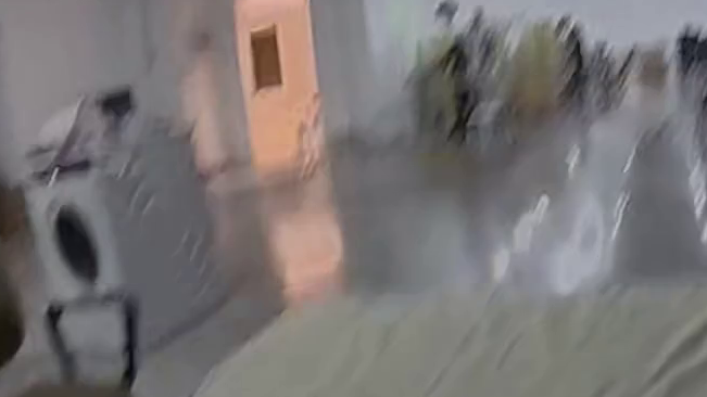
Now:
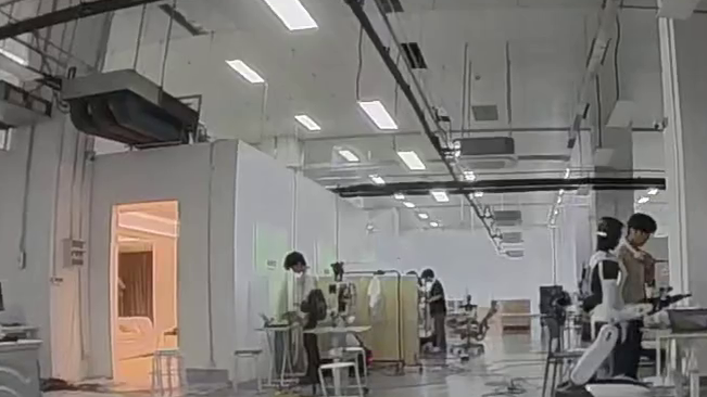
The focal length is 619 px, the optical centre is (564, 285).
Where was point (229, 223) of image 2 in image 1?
out of view
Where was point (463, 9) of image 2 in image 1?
out of view
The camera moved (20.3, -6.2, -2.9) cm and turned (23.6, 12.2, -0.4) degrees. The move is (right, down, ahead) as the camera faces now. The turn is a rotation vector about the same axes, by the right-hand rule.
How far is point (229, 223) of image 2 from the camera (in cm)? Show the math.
Same point in image 1: out of view, so can't triangulate
Estimated depth: about 663.9 cm
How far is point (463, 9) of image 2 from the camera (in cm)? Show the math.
Same point in image 1: out of view, so can't triangulate
Estimated depth: about 768.5 cm
